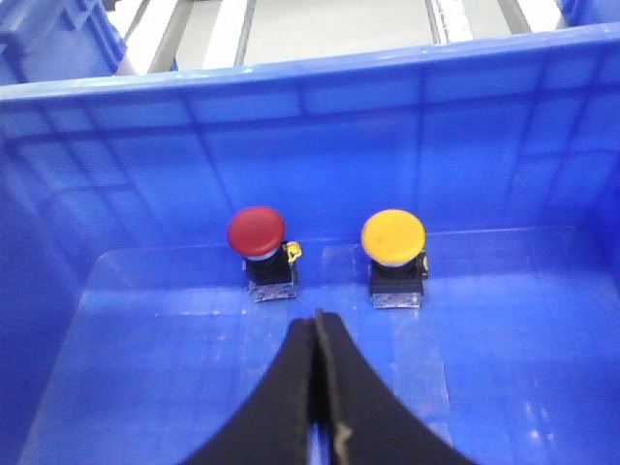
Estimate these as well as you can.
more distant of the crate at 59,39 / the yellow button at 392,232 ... the crate
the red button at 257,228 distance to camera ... 31.1 cm
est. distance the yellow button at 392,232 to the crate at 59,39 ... 39.8 cm
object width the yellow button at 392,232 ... 3.8 cm
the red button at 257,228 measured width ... 3.7 cm
